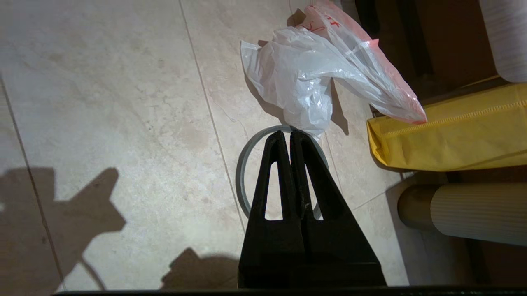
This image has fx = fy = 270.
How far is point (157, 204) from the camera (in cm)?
47.7
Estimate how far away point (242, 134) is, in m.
0.58
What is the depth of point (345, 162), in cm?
73.3
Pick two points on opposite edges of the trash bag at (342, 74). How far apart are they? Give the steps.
Real size ≈ 24.0 cm
Opposite edges: (284, 117), (378, 49)
Size in the image = sqrt((378 - 284)^2 + (117 - 49)^2) = 116 px
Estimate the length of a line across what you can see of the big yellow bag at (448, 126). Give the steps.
Real size ≈ 17.9 cm
Opposite edges: (446, 100), (453, 170)
Size in the image = sqrt((453 - 446)^2 + (170 - 100)^2) = 70 px
